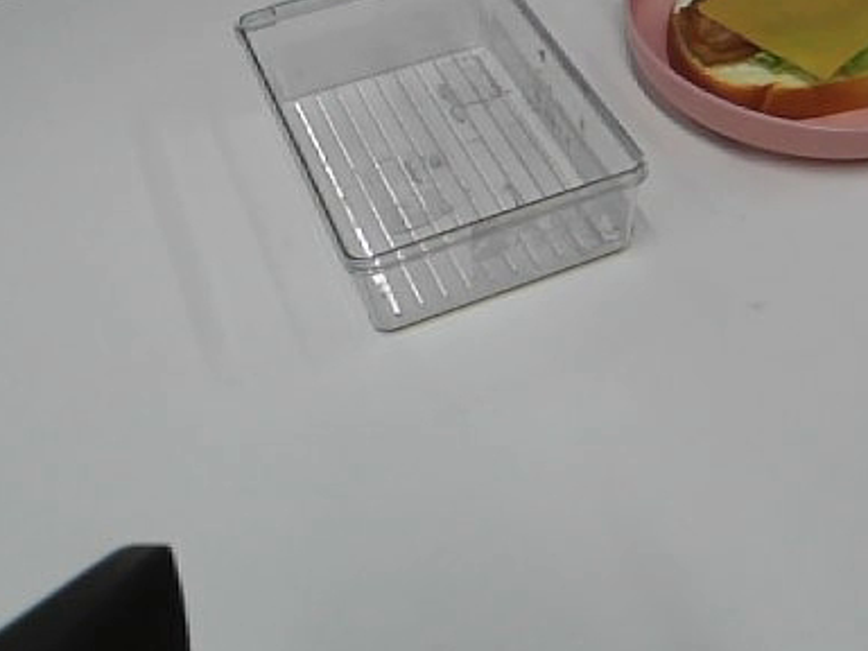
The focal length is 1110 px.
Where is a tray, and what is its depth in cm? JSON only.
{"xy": [439, 136], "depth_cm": 55.5}
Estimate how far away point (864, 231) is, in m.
0.502
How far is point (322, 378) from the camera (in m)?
0.456
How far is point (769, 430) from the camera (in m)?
0.433
